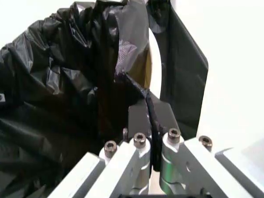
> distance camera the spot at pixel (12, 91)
Roughly 221 mm from the viewpoint.
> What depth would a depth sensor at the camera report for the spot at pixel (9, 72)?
219 mm, roughly.
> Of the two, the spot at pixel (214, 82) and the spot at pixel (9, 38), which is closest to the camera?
The spot at pixel (214, 82).
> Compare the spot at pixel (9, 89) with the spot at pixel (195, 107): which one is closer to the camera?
Looks like the spot at pixel (9, 89).
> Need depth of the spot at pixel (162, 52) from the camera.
Depth: 362 mm.
